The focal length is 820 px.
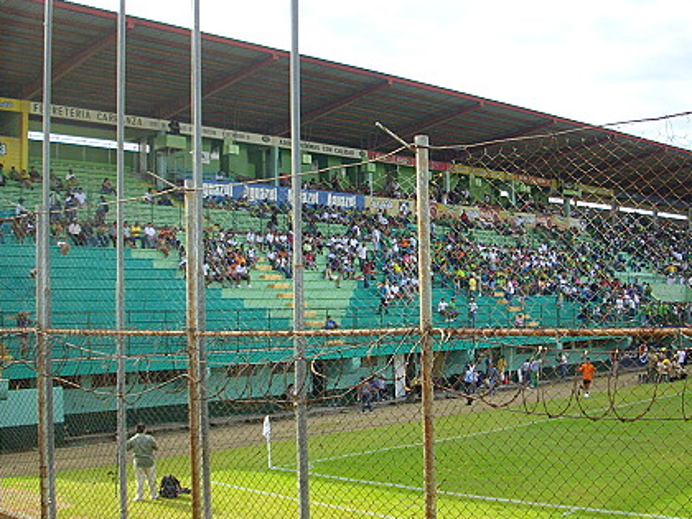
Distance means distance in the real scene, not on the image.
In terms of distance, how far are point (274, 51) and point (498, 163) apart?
21.1 meters

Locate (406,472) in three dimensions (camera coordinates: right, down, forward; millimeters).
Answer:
(1248, 4379, 16885)

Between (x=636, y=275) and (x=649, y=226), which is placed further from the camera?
(x=636, y=275)

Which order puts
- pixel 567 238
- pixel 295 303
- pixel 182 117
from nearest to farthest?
pixel 295 303, pixel 567 238, pixel 182 117

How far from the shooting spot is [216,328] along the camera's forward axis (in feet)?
82.4

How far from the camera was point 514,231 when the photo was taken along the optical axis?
1464 cm

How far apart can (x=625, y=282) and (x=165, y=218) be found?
17.1 m

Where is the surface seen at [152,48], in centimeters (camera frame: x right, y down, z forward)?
(-646, -707, 2776)

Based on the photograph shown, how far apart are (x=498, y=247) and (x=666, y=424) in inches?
319

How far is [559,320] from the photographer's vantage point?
18788mm

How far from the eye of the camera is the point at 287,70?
98.0 feet

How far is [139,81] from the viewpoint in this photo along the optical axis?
99.6ft

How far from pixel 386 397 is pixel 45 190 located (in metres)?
18.0

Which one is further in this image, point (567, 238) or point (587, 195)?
point (567, 238)

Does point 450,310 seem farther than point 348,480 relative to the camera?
Yes

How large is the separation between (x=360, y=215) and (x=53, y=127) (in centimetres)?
1211

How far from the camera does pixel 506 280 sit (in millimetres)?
19800

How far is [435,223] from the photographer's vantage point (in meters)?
19.4

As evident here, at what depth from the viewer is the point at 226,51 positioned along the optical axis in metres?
27.9

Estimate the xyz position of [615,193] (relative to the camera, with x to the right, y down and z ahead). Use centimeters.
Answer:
(313, -77, 930)

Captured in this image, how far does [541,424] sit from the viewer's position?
23.7 metres

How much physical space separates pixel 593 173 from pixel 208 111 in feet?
91.0

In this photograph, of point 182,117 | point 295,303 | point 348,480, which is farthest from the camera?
point 182,117
